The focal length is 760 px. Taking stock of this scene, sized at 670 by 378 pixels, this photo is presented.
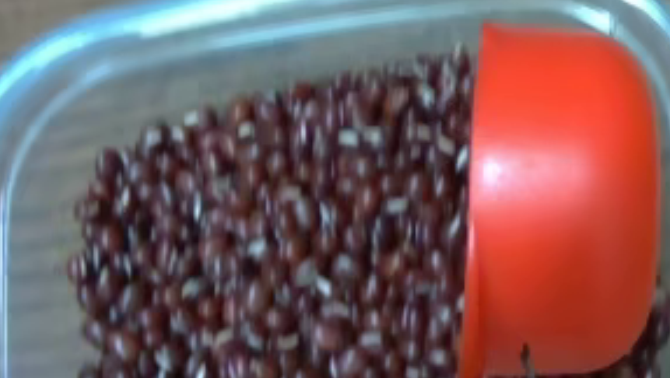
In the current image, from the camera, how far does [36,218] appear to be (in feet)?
0.59

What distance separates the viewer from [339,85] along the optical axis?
183mm

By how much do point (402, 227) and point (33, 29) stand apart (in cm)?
15.4

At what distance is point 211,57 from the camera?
0.569 feet

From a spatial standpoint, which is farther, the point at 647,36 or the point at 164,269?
the point at 164,269

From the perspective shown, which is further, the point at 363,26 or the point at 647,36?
the point at 363,26

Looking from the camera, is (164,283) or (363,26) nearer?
(363,26)

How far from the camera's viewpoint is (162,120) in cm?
19.1

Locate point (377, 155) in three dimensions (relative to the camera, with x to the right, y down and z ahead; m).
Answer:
(0.010, -0.008, 0.178)

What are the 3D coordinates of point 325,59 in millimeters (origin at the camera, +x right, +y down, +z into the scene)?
(-1, -30, 178)

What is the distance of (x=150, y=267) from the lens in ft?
0.62

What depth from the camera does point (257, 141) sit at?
18.7 cm

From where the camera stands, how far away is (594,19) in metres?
0.15

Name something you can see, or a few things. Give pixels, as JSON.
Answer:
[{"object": "red scoop", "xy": [554, 208]}]

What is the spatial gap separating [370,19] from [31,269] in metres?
0.09

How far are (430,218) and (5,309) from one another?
0.293 feet

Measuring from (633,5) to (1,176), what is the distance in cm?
13.4

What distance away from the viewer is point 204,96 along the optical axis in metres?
0.19
